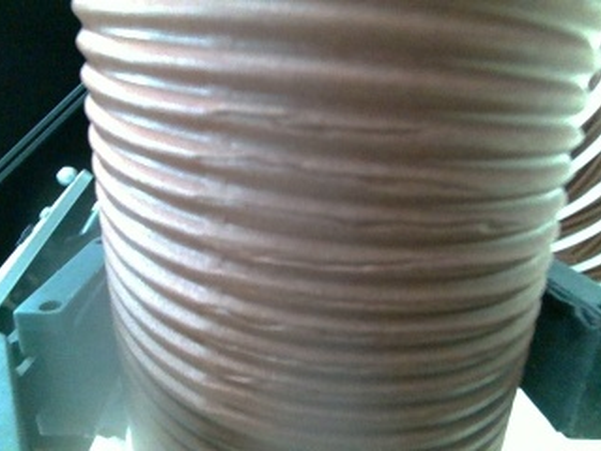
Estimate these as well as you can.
> What distance separates the cup at (x=329, y=233) from the camera in cm? Digits only.
4.9
> I'd like the distance from the camera to point (x=66, y=427). In cm, please. Digits only.
6.7
> Any idea how far the cup at (x=329, y=233) is from point (x=2, y=141) in cm? Digits only.
127.5
> How much distance lies between point (x=307, y=374) and point (x=57, y=329), point to point in cm? Digits only.
4.0
> Which of these two is further from the camera: point (x=19, y=202), point (x=2, y=312)?
point (x=19, y=202)
